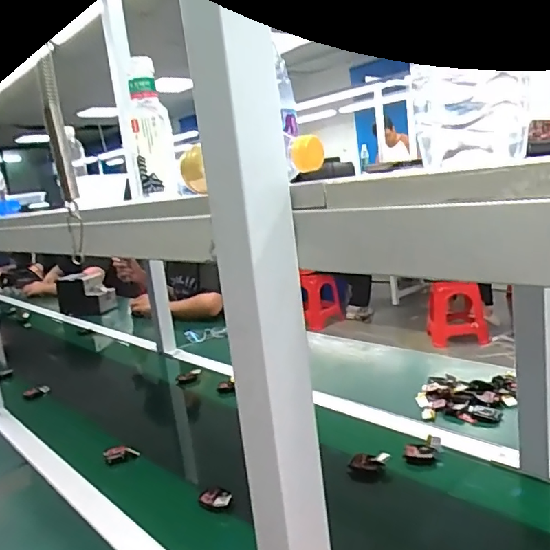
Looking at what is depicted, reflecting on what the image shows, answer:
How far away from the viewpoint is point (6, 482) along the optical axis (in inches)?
32.36

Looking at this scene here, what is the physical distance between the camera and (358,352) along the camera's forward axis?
3.897 ft

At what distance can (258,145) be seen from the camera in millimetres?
325

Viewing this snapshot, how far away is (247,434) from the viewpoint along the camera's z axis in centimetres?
37.5

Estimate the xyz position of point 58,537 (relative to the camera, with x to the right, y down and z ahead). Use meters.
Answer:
(-0.265, 0.321, 0.639)

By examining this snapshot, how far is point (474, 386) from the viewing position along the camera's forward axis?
92.6 centimetres

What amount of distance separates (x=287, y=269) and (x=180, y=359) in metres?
1.068

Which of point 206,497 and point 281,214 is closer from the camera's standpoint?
point 281,214

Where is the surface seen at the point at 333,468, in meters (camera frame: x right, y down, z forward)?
(0.086, 0.285, 0.769)

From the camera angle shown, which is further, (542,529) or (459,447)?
(459,447)

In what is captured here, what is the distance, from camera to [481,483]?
0.694m

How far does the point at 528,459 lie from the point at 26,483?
28.81 inches

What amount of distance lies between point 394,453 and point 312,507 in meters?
0.426

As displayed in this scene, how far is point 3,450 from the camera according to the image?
2.989ft

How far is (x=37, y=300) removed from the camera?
7.945 ft

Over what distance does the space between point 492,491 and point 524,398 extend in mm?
129

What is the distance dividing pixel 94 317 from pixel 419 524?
1.453 meters

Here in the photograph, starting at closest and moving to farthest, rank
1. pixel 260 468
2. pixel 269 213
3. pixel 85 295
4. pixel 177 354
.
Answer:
pixel 269 213
pixel 260 468
pixel 177 354
pixel 85 295

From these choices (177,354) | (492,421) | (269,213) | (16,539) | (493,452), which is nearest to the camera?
(269,213)

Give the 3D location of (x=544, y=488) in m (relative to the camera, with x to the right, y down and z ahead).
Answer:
(0.350, 0.277, 0.678)

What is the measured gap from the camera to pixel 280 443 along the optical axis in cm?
35.2

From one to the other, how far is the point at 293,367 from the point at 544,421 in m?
0.468
